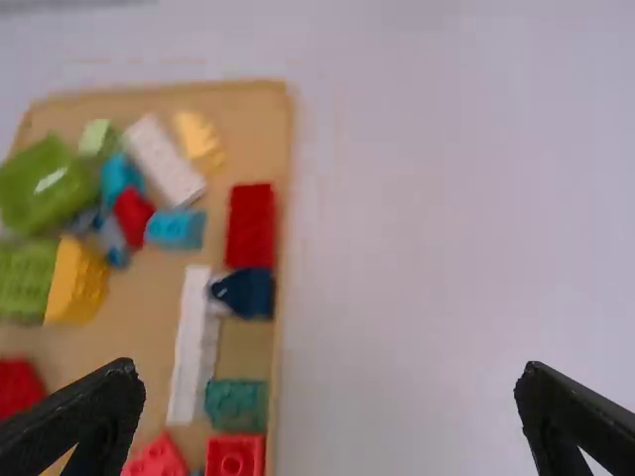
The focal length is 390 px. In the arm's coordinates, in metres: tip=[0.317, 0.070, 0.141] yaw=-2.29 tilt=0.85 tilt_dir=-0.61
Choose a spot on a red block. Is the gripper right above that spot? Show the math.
Red block: pixel (236, 455)
Going straight down, the gripper lands at: (361, 393)
Error right in the image ≈ -0.072 m
Error up in the image ≈ -0.034 m
Image right, in the arm's axes = (cos(yaw), sin(yaw)) = (cos(-2.29), sin(-2.29)) = (-0.659, -0.752)
Image up, in the arm's axes = (-sin(yaw), cos(yaw)) = (0.752, -0.659)
Move = error right × image right + error up × image up = -0.072 × (-0.659, -0.752) + (-0.034) × (0.752, -0.659) = (0.022, 0.077) m
Goal = tip + move = (0.317, 0.070) + (0.022, 0.077) = (0.339, 0.147) m
Length of the move = √(0.022² + 0.077²) = 0.080 m
Lined up (within 0.02 m)? 0.080 ≥ 0.02, so no
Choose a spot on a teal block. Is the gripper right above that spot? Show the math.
Teal block: pixel (236, 404)
Going straight down, the gripper lands at: (361, 393)
Error right in the image ≈ -0.075 m
Error up in the image ≈ -0.006 m
Image right, in the arm's axes = (cos(yaw), sin(yaw)) = (cos(-2.29), sin(-2.29)) = (-0.659, -0.752)
Image up, in the arm's axes = (-sin(yaw), cos(yaw)) = (0.752, -0.659)
Move = error right × image right + error up × image up = -0.075 × (-0.659, -0.752) + (-0.006) × (0.752, -0.659) = (0.045, 0.060) m
Goal = tip + move = (0.317, 0.070) + (0.045, 0.060) = (0.362, 0.130) m
Length of the move = √(0.045² + 0.060²) = 0.075 m
Lined up (within 0.02 m)? 0.075 ≥ 0.02, so no
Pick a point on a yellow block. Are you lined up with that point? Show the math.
Yellow block: pixel (77, 292)
Going straight down, the gripper lands at: (361, 393)
Error right in the image ≈ -0.195 m
Error up in the image ≈ 0.068 m
Image right, in the arm's axes = (cos(yaw), sin(yaw)) = (cos(-2.29), sin(-2.29)) = (-0.659, -0.752)
Image up, in the arm's axes = (-sin(yaw), cos(yaw)) = (0.752, -0.659)
Move = error right × image right + error up × image up = -0.195 × (-0.659, -0.752) + 0.068 × (0.752, -0.659) = (0.180, 0.102) m
Goal = tip + move = (0.317, 0.070) + (0.180, 0.102) = (0.497, 0.172) m
Length of the move = √(0.180² + 0.102²) = 0.207 m
Lined up (within 0.02 m)? 0.207 ≥ 0.02, so no
